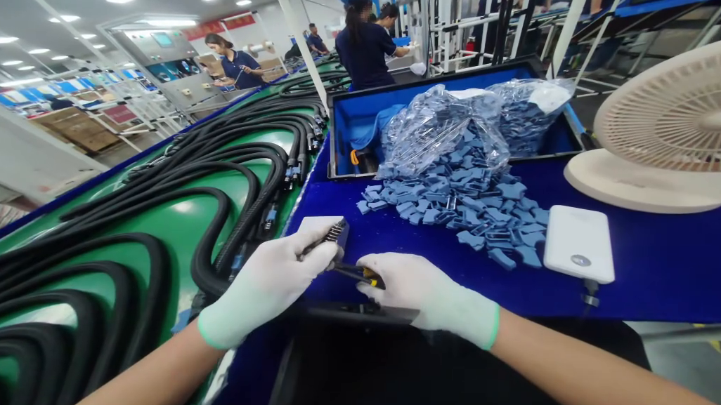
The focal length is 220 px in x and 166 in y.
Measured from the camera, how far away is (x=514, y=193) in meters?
0.424

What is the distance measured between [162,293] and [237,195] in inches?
15.35

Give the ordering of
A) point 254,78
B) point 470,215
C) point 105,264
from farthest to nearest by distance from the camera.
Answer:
point 254,78 > point 105,264 > point 470,215

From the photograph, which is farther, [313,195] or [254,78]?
[254,78]

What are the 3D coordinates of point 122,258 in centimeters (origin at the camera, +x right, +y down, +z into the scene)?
(-68.2, 21.2, 65.1)

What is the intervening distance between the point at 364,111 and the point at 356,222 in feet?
1.905

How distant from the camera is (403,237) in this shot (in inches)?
17.41

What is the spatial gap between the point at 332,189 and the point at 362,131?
39.0cm

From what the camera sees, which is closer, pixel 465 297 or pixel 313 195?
pixel 465 297

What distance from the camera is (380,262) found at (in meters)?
0.292

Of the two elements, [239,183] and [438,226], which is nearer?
[438,226]

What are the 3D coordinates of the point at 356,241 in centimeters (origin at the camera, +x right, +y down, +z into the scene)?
(-1.0, 10.3, 45.8)

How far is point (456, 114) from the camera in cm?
46.8

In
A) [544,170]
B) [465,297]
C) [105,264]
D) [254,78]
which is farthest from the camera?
[254,78]

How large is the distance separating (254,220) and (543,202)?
0.728 meters

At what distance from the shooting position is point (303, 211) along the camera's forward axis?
1.903 ft

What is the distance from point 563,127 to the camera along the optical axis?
535mm

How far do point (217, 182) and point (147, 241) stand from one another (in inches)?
12.96

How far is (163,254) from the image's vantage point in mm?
628

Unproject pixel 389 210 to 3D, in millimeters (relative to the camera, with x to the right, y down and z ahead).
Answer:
(65, 21, 502)

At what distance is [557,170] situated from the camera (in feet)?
1.756

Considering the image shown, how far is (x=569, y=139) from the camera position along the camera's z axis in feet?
1.747

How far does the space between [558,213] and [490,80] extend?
593 mm
